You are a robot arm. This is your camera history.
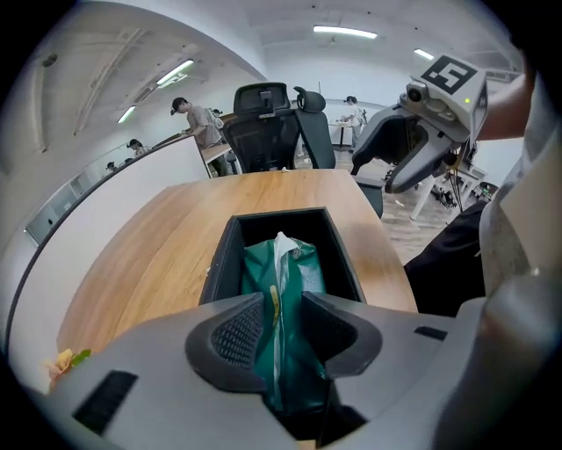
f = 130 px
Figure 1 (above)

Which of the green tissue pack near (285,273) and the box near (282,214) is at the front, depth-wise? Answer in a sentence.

The green tissue pack is closer.

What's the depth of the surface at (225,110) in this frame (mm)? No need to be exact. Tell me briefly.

2994 mm, roughly.

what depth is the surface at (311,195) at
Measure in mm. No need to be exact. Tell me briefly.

371 mm, roughly.

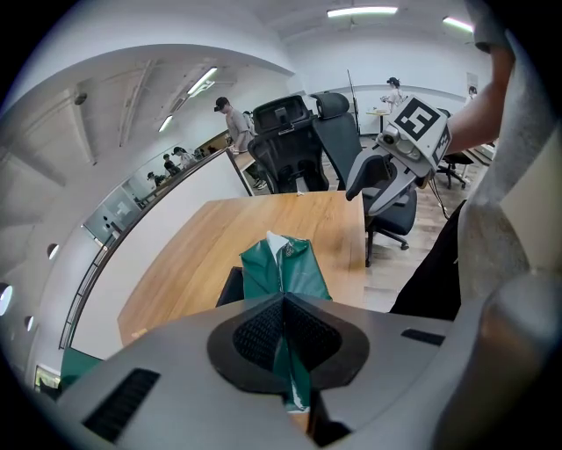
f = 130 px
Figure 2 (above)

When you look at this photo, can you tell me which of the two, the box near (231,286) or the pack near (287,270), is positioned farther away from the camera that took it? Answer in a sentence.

The box is deeper.

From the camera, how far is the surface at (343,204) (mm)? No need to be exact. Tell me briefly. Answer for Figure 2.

Close to 453 mm.

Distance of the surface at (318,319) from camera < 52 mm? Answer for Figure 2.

no

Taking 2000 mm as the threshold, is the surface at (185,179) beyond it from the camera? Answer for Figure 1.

no

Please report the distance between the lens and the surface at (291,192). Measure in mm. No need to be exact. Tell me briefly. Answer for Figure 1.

Estimated at 392 mm.

